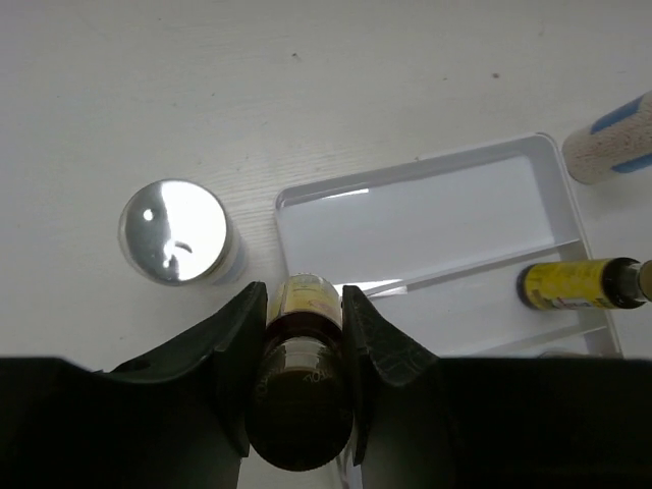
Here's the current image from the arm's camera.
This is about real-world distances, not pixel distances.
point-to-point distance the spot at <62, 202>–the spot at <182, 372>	35.5 cm
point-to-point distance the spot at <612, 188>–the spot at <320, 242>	31.1 cm
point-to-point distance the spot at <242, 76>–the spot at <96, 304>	24.6 cm
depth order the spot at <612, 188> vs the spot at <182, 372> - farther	The spot at <612, 188>
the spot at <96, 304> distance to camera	34.4 cm
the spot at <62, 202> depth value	34.9 cm
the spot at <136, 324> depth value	34.5 cm
